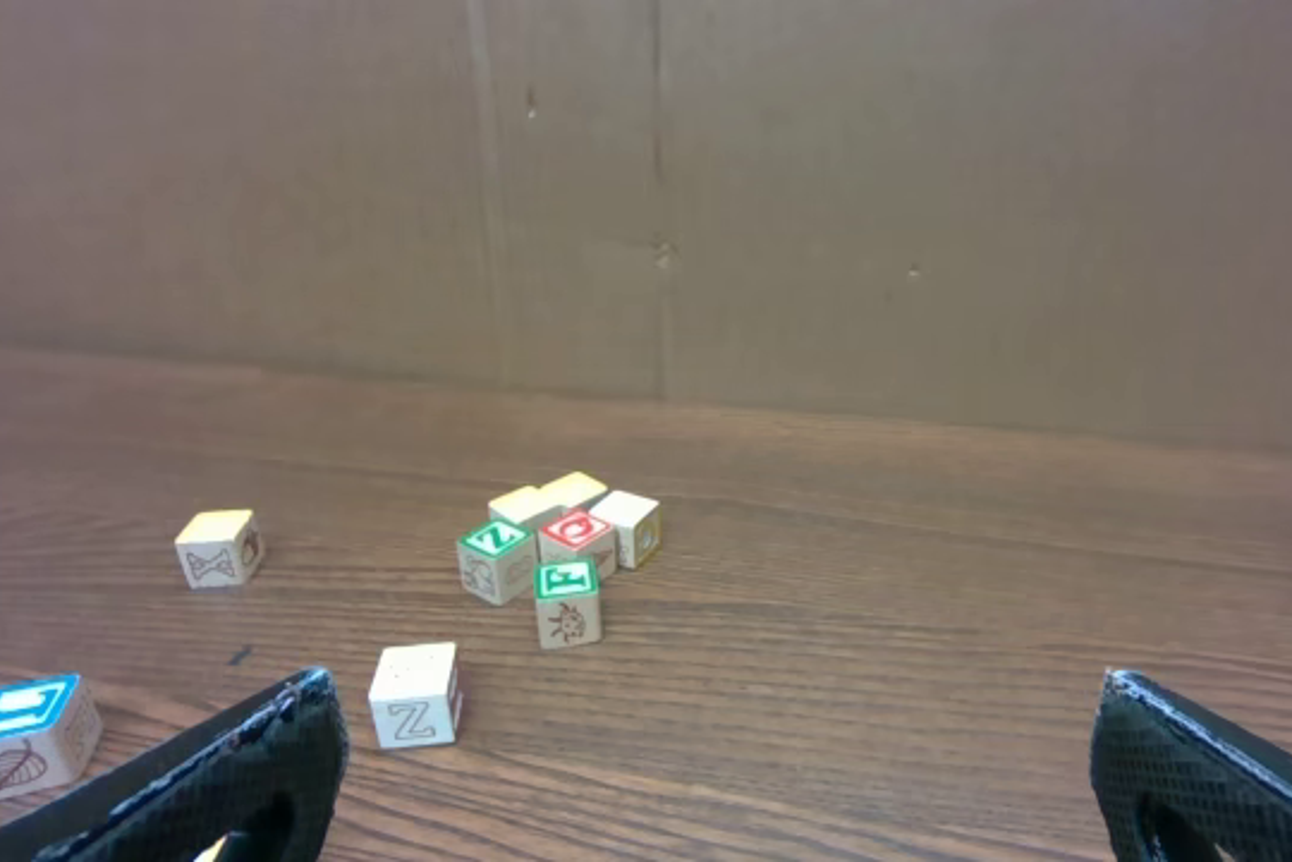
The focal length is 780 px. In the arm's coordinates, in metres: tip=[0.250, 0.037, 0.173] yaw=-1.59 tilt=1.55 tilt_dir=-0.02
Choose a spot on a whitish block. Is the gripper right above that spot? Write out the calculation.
Whitish block: pixel (223, 549)
Spot straight below the gripper: below the image
Error right in the image ~ -0.265 m
Error up in the image ~ 0.275 m
Image right, in the arm's axes = (cos(yaw), sin(yaw)) = (cos(-1.59), sin(-1.59)) = (-0.019, -1.000)
Image up, in the arm's axes = (-sin(yaw), cos(yaw)) = (1.000, -0.019)
Move = error right * image right + error up * image up = -0.265 * (-0.019, -1.000) + 0.275 * (1.000, -0.019) = (0.280, 0.260) m
Target = tip + move = (0.250, 0.037) + (0.280, 0.260) = (0.530, 0.297) m
Length of the move = sqrt(0.280**2 + 0.260**2) = 0.382 m
Lined up (within 0.02 m)? 0.382 >= 0.02, so no
